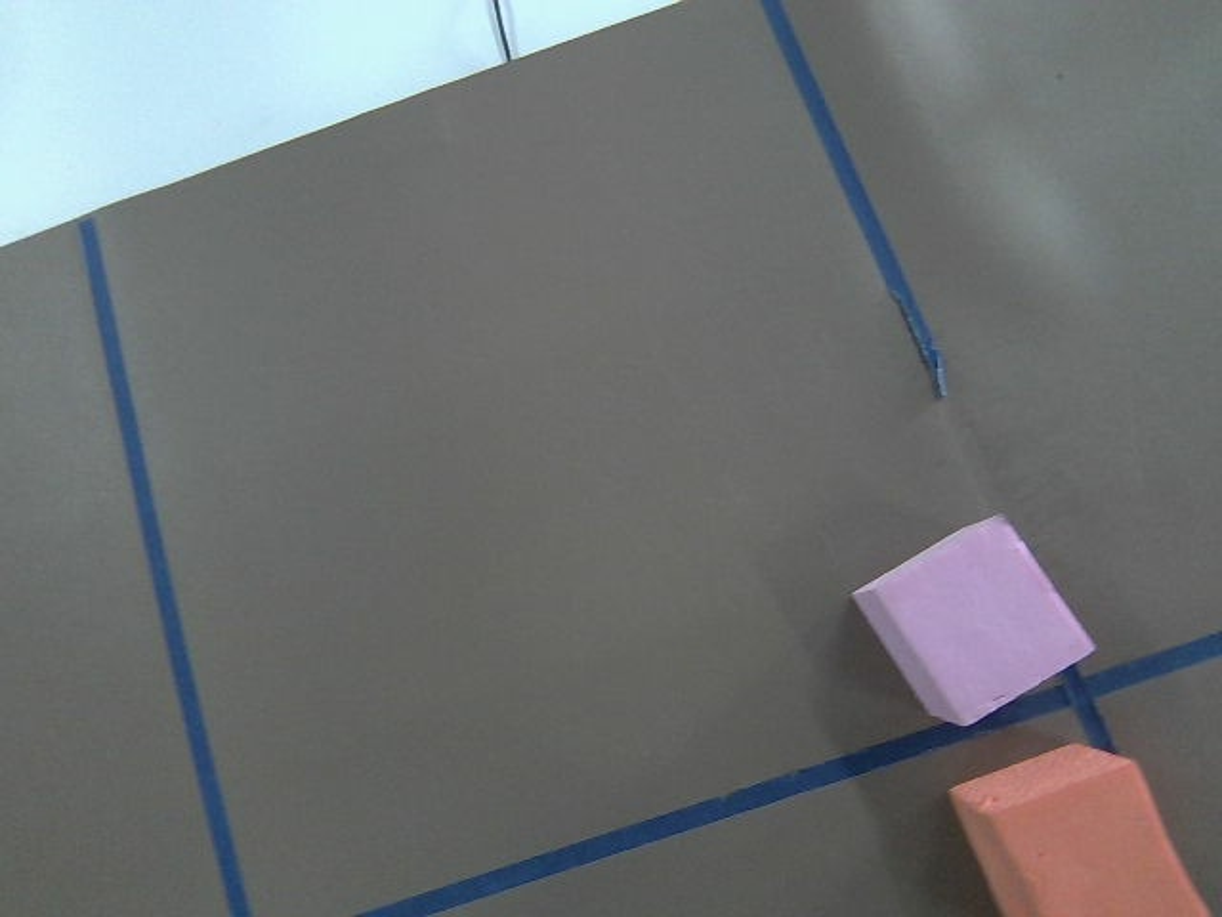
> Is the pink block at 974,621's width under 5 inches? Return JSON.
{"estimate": true}
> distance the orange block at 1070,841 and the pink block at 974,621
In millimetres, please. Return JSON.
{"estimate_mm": 88}
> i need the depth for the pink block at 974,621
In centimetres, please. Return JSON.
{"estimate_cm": 35.5}
